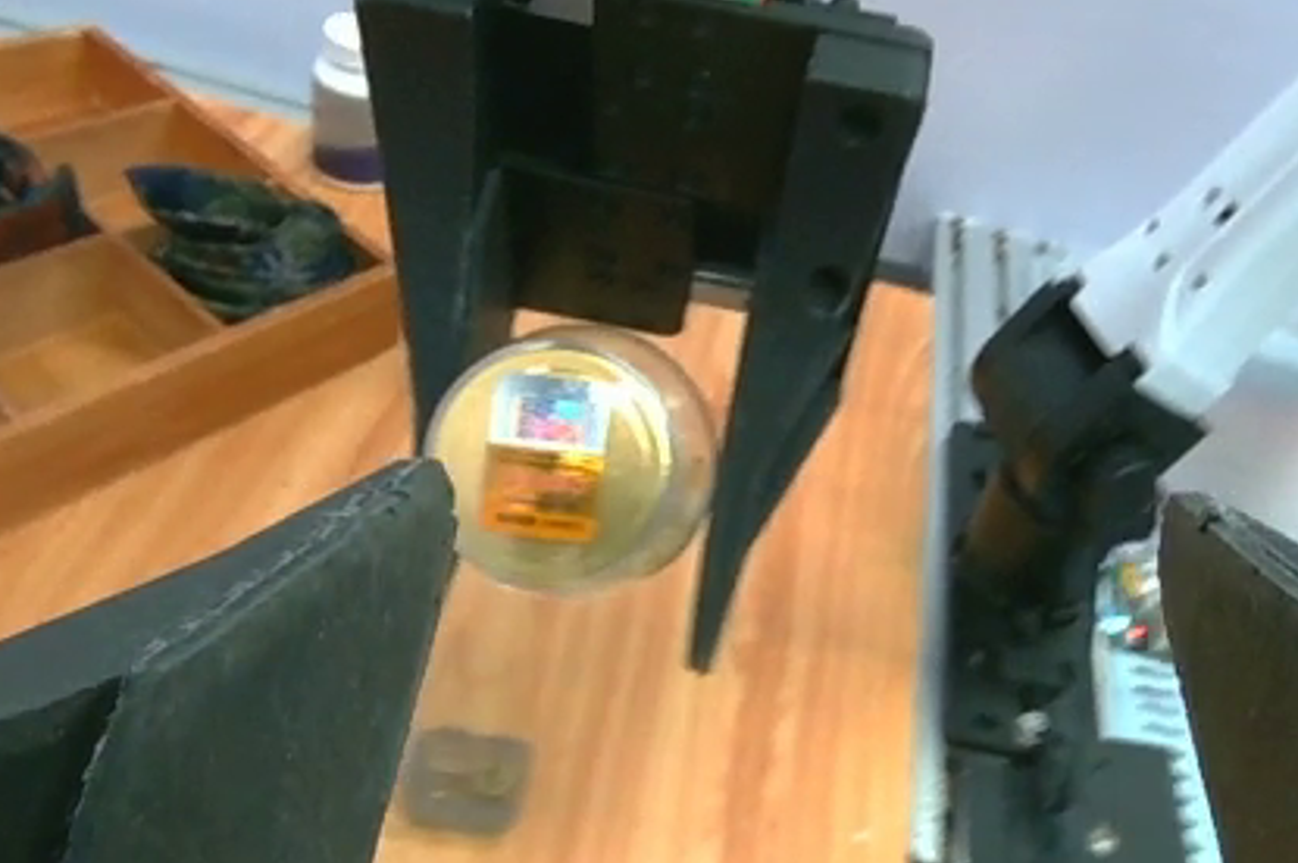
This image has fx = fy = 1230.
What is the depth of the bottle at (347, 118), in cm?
67.2
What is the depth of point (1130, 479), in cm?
47.7
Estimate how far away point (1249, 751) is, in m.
0.112
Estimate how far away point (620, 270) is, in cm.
26.9
